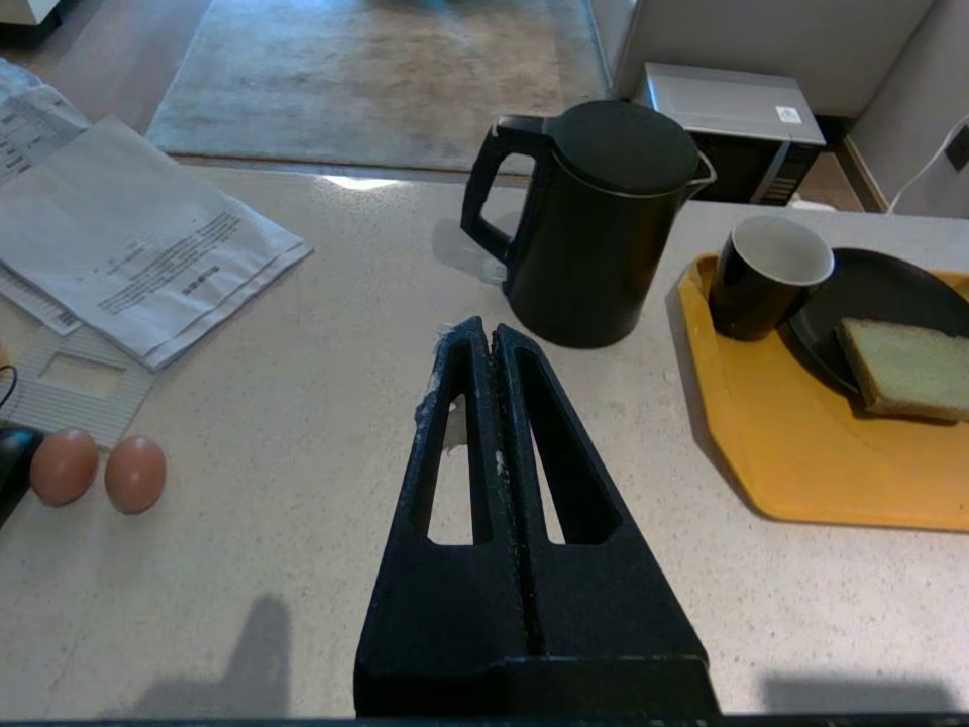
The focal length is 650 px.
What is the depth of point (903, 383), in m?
0.59
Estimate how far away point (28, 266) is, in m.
0.65
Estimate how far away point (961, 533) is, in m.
0.54
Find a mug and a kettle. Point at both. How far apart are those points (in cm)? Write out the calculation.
Mug: at (765, 275), depth ≈ 57.6 cm
Kettle: at (595, 223), depth ≈ 52.5 cm
Gap across the image ≈ 17.0 cm
Depth gap = 57.6 - 52.5 = 5.1 cm
Distance = √(gap across the image² + depth gap²) = √(17.0² + 5.1²) = 17.7 cm
